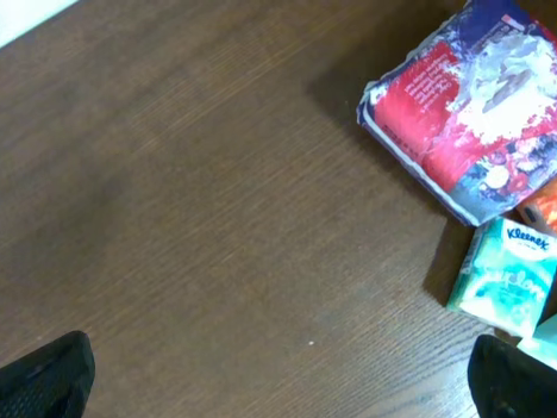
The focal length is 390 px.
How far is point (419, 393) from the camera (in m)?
0.278
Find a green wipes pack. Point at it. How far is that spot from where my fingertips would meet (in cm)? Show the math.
Where the fingertips would meet: at (277, 355), depth ≈ 9.5 cm
Green wipes pack: at (502, 285), depth ≈ 26.3 cm
Forward = object depth - fingertip depth = 26.3 - 9.5 = 16.8 cm
Right of the fingertips ≈ 15.4 cm
Down from the fingertips ≈ 1.4 cm
Straight-line distance = √(forward² + right² + down²) = √(16.8² + 15.4² + 1.4²) = 22.8 cm
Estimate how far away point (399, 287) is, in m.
0.291
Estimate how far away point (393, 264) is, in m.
0.294
